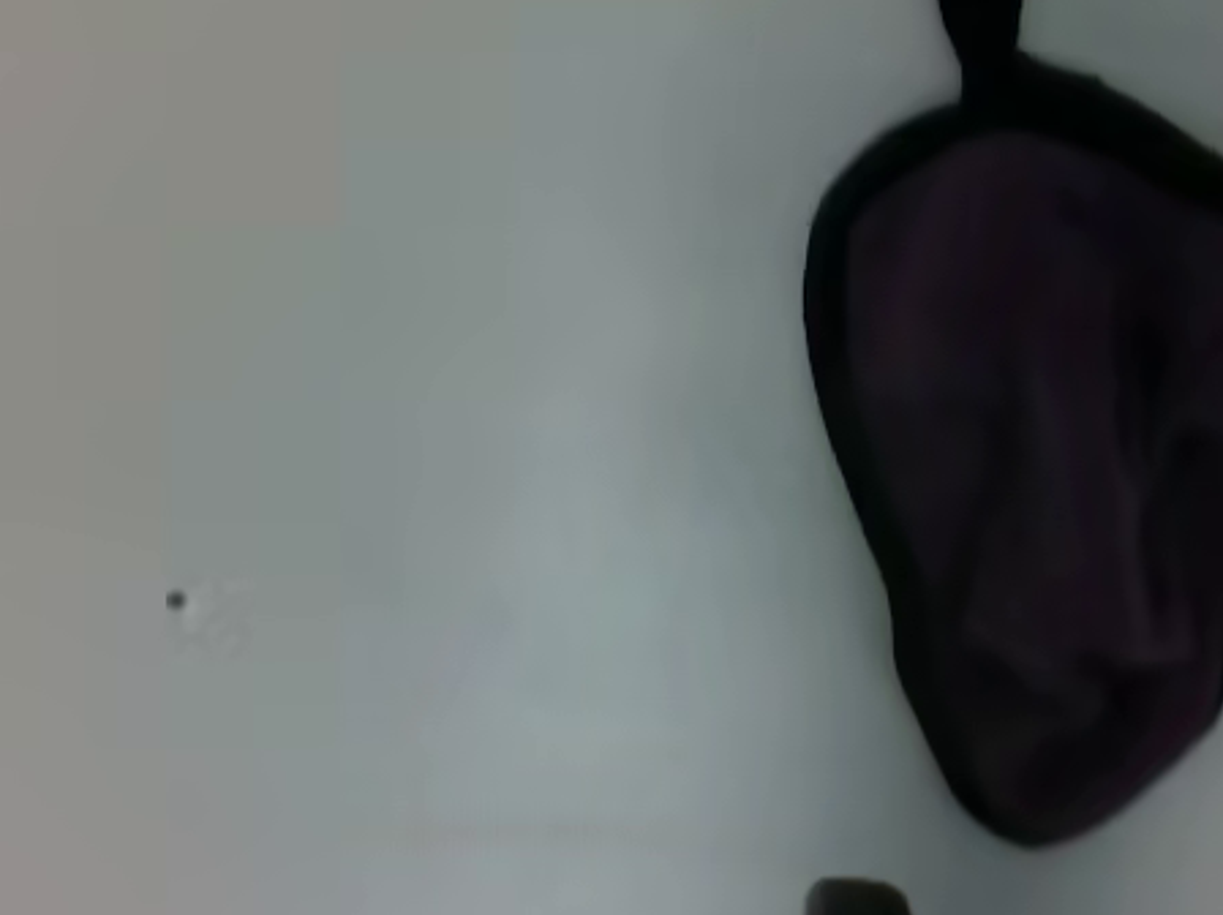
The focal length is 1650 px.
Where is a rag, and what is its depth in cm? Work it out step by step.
Location: (1058, 491)
Edges: (998, 834), (1081, 73)
Apparent span = sqrt((1081 - 998)^2 + (834 - 73)^2) = 766 px
True span: about 17.5 cm
Depth = focal length * true span / apparent span = 1650 * 17.5 / 766 = 37.7 cm
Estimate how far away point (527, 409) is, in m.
0.380
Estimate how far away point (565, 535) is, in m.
0.387
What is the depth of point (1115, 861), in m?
0.408
